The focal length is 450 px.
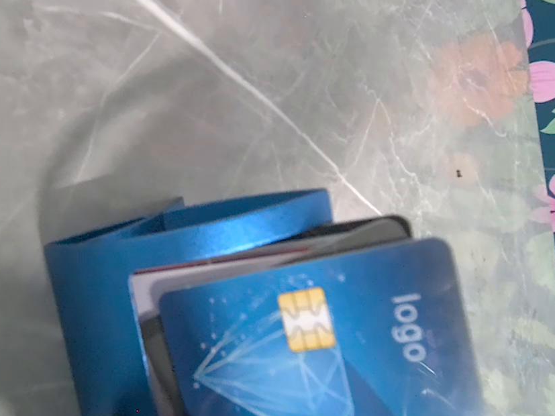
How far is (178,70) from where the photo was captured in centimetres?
12.2

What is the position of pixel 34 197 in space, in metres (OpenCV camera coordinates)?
(-0.052, -0.002, 0.087)

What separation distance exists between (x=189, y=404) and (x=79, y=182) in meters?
0.051

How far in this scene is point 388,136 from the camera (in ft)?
0.722

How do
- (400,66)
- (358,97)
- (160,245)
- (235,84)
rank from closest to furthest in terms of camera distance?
(160,245) → (235,84) → (358,97) → (400,66)

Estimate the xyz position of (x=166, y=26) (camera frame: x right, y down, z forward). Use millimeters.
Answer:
(-31, -47, 119)

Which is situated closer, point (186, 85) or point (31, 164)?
point (31, 164)

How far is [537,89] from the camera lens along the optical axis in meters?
0.515

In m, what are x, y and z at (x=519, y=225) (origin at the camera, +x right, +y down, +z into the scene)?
(0.157, 0.010, 0.369)

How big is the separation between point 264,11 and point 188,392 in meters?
0.118

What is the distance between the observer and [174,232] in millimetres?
80

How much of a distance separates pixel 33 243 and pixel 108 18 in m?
0.055

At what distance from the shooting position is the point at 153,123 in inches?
4.48

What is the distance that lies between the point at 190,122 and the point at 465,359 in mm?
81

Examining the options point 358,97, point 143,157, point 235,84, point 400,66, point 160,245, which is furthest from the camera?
point 400,66

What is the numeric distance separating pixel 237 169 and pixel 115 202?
45 millimetres

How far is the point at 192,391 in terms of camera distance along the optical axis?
82 millimetres

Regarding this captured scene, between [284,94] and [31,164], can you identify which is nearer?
[31,164]

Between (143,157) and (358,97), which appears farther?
(358,97)

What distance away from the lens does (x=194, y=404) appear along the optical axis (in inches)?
3.24

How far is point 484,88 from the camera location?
1.082ft

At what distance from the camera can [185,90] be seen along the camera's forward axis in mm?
124

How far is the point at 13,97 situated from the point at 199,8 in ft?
0.212
